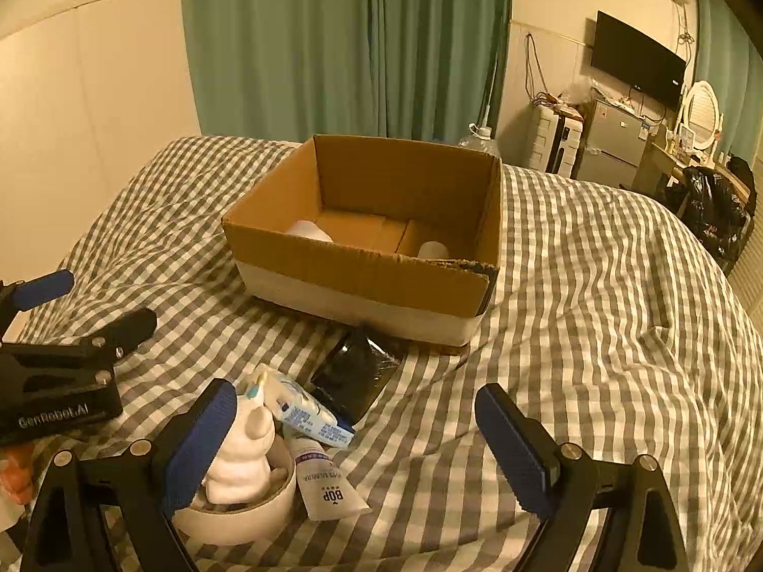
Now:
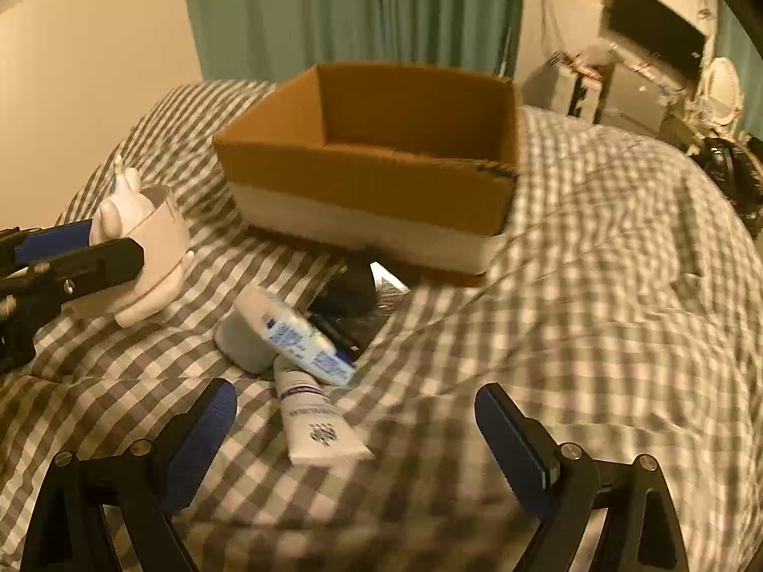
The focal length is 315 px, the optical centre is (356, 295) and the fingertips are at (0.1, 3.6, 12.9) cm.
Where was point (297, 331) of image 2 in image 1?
[307, 411]
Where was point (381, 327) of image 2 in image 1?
[376, 395]
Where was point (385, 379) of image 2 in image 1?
[380, 441]
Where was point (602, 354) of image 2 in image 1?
[567, 416]
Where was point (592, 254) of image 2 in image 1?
[564, 320]
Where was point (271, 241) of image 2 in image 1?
[273, 312]
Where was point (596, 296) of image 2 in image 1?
[565, 362]
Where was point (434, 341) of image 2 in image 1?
[421, 406]
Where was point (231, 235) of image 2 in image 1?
[236, 304]
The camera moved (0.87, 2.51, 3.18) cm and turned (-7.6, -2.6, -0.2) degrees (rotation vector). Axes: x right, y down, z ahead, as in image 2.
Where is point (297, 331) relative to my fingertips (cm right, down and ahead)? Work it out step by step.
Same point in image 1: (307, 411)
Lens distortion: too large to triangulate
Estimated depth ≈ 16.0 cm
Right of the camera = (x - centre x) × depth / focal length = (297 - 356) × 16.0 / 315 = -3.0 cm
Down from the camera = (y - centre y) × depth / focal length = (331 - 295) × 16.0 / 315 = 1.8 cm
From the fingertips = (right, down, depth) - fingertips = (-3.0, 1.8, 16.0) - (0.1, 3.6, 12.9) = (-3.1, -1.8, 3.1) cm
Between the fingers? no
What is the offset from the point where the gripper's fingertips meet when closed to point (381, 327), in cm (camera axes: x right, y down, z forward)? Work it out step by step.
Same point in image 1: (376, 395)
Lens distortion: too large to triangulate
Estimated depth ≈ 21.3 cm
Right of the camera = (x - centre x) × depth / focal length = (381 - 356) × 21.3 / 315 = 1.7 cm
Down from the camera = (y - centre y) × depth / focal length = (327 - 295) × 21.3 / 315 = 2.2 cm
From the fingertips = (right, down, depth) - fingertips = (1.7, 2.2, 21.3) - (0.1, 3.6, 12.9) = (1.6, -1.4, 8.4) cm
Between the fingers? no
